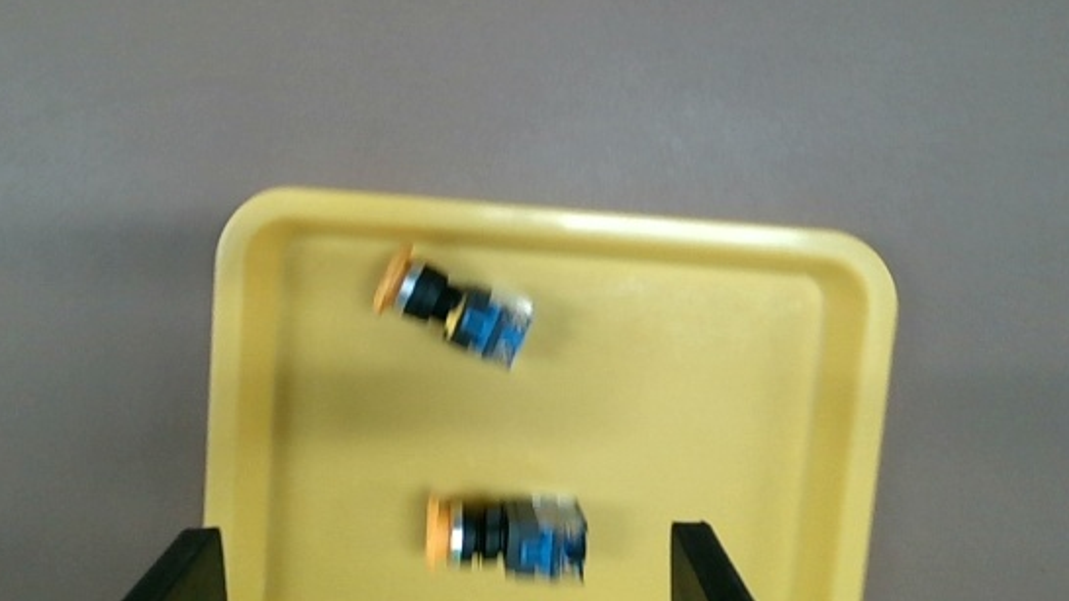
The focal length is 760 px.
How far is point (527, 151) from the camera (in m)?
0.390
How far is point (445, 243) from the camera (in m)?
0.391
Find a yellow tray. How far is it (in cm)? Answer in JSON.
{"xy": [699, 376], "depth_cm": 39.7}
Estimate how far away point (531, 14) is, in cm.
38.5
